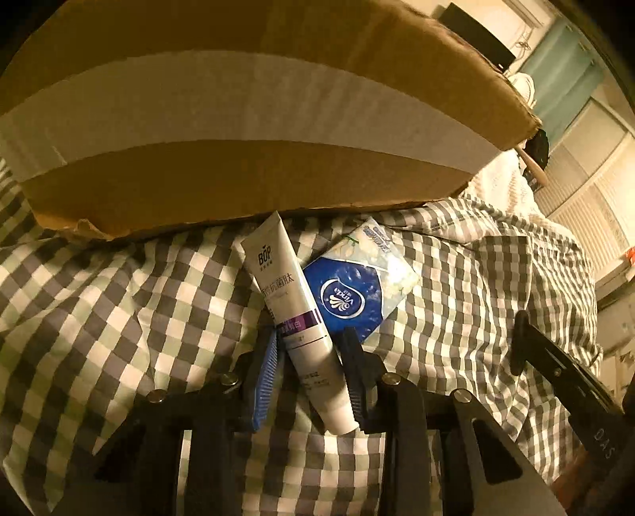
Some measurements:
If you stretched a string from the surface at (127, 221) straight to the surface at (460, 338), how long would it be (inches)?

about 9.2 inches

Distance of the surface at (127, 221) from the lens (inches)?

about 3.4 inches

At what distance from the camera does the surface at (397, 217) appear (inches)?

about 7.4 inches

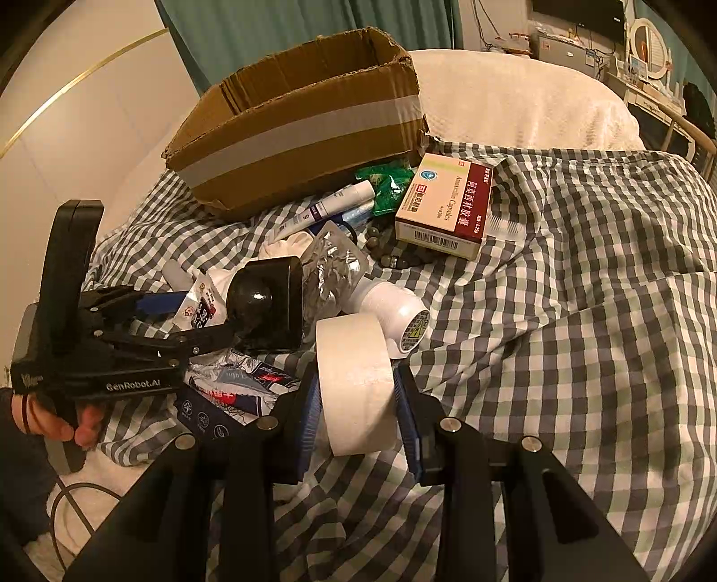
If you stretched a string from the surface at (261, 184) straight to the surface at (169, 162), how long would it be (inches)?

about 4.5 inches

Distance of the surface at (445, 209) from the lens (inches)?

about 8.4 inches

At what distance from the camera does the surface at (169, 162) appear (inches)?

about 8.6 inches

